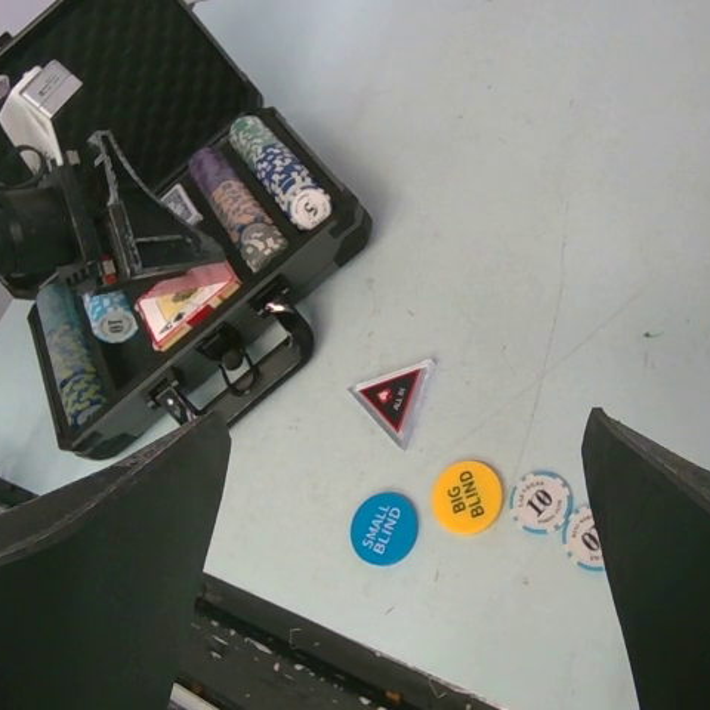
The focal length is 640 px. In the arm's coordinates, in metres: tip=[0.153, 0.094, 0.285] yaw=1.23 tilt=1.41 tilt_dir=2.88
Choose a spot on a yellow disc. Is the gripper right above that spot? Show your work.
Yellow disc: at (466, 499)
Going straight down, the gripper lands at: (597, 592)
Gap right in the picture ~ -0.077 m
Gap up in the picture ~ 0.064 m
Picture right, in the arm's axes = (cos(yaw), sin(yaw)) = (cos(1.23), sin(1.23)) = (0.334, 0.942)
Picture up, in the arm's axes = (-sin(yaw), cos(yaw)) = (-0.942, 0.334)
Move = gap right * picture right + gap up * picture up = -0.077 * (0.334, 0.942) + 0.064 * (-0.942, 0.334) = (-0.086, -0.051) m
Goal = tip + move = (0.153, 0.094) + (-0.086, -0.051) = (0.067, 0.043) m
Length of the move = sqrt((-0.086)**2 + (-0.051)**2) = 0.100 m
Lined up (within 0.02 m)? 0.100 >= 0.02, so no
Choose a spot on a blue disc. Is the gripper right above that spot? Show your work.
Blue disc: at (383, 524)
Going straight down, the gripper lands at: (597, 592)
Gap right in the picture ~ -0.139 m
Gap up in the picture ~ 0.054 m
Picture right, in the arm's axes = (cos(yaw), sin(yaw)) = (cos(1.23), sin(1.23)) = (0.334, 0.942)
Picture up, in the arm's axes = (-sin(yaw), cos(yaw)) = (-0.942, 0.334)
Move = gap right * picture right + gap up * picture up = -0.139 * (0.334, 0.942) + 0.054 * (-0.942, 0.334) = (-0.097, -0.113) m
Goal = tip + move = (0.153, 0.094) + (-0.097, -0.113) = (0.056, -0.019) m
Length of the move = sqrt((-0.097)**2 + (-0.113)**2) = 0.149 m
Lined up (within 0.02 m)? 0.149 >= 0.02, so no
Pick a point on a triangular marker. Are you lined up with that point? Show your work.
Triangular marker: at (388, 395)
Going straight down, the gripper lands at: (597, 592)
Gap right in the picture ~ -0.137 m
Gap up in the picture ~ 0.153 m
Picture right, in the arm's axes = (cos(yaw), sin(yaw)) = (cos(1.23), sin(1.23)) = (0.334, 0.942)
Picture up, in the arm's axes = (-sin(yaw), cos(yaw)) = (-0.942, 0.334)
Move = gap right * picture right + gap up * picture up = -0.137 * (0.334, 0.942) + 0.153 * (-0.942, 0.334) = (-0.190, -0.078) m
Goal = tip + move = (0.153, 0.094) + (-0.190, -0.078) = (-0.037, 0.016) m
Length of the move = sqrt((-0.190)**2 + (-0.078)**2) = 0.205 m
Lined up (within 0.02 m)? 0.205 >= 0.02, so no
